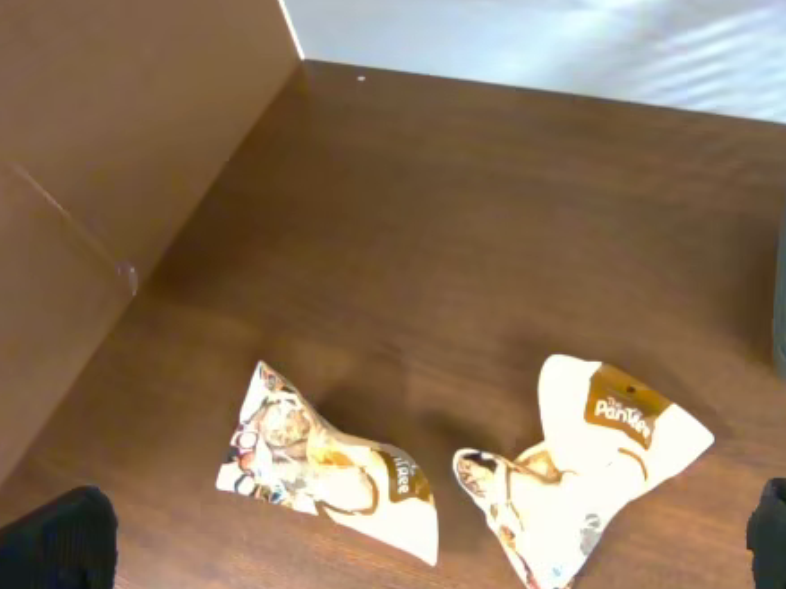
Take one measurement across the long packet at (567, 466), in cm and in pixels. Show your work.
Actual span ≈ 17.6 cm
Endpoints: (500, 544), (640, 383)
Apparent span = √((640 - 500)² + (544 - 383)²) = 213 px
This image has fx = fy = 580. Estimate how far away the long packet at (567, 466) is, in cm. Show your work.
Distance from the camera = focal length · actual span / apparent span = 580 · 17.6 / 213 = 47.9 cm
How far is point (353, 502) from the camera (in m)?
0.487
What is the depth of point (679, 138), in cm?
68.4
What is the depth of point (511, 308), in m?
0.596
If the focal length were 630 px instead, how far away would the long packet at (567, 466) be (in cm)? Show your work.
Distance from the camera = focal length · actual span / apparent span = 630 · 17.6 / 213 = 52.1 cm
